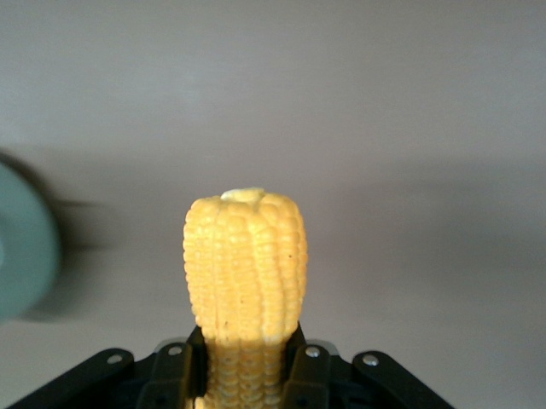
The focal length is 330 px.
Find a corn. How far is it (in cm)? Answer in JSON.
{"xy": [245, 243], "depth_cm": 11.6}
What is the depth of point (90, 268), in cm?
47.9
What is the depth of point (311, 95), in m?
0.365
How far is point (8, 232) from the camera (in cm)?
44.0
